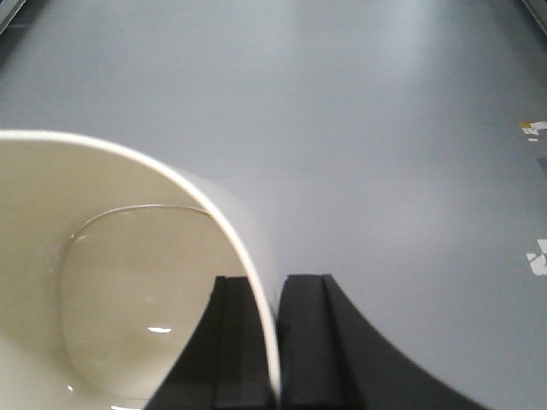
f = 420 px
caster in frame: No
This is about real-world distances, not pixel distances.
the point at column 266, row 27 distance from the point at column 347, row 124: 0.80m
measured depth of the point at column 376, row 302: 1.12m
